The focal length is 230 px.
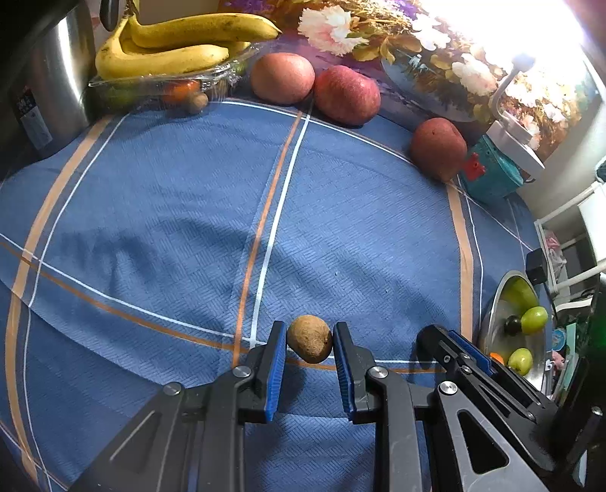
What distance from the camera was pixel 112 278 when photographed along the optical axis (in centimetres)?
12.0

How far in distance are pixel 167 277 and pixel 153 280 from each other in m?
0.01

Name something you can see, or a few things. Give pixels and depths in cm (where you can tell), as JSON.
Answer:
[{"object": "brown kiwi", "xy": [310, 339], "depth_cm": 11.3}, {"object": "steel kettle", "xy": [49, 87]}, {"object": "blue checked cloth", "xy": [189, 226], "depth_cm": 14.8}]

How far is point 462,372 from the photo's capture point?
3.64 inches

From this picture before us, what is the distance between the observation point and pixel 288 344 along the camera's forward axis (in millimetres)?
118

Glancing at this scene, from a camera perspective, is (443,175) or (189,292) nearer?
(189,292)

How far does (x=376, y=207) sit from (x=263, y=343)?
15.0 centimetres

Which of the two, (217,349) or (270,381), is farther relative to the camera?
(217,349)

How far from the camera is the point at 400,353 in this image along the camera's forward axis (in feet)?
0.54

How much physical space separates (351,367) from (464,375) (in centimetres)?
6.5

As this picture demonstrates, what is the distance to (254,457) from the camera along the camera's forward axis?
11.2 cm

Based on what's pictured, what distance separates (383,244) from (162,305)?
0.17m

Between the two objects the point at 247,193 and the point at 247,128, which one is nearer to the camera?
the point at 247,193

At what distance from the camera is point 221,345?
132 millimetres

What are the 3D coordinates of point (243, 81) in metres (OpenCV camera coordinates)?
(-0.072, -0.210, 0.195)

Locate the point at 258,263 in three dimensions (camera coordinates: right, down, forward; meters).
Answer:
(-0.032, -0.002, 0.155)

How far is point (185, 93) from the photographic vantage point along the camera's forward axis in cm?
16.0

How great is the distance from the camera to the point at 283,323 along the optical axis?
0.392 ft
